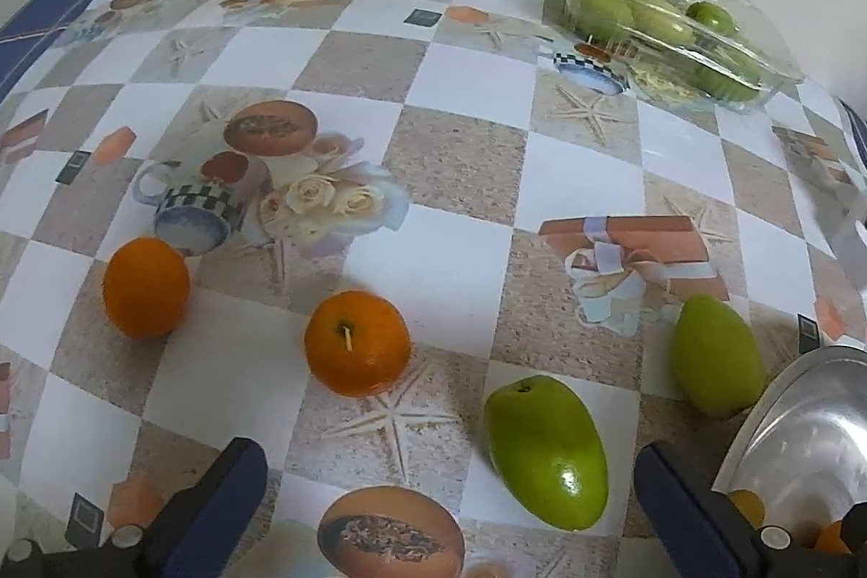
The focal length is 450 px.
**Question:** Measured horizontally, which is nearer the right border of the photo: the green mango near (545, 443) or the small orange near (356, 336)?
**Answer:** the green mango

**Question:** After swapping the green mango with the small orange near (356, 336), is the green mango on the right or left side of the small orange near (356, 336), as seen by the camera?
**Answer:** left

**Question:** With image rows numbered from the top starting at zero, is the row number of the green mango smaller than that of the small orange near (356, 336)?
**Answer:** no

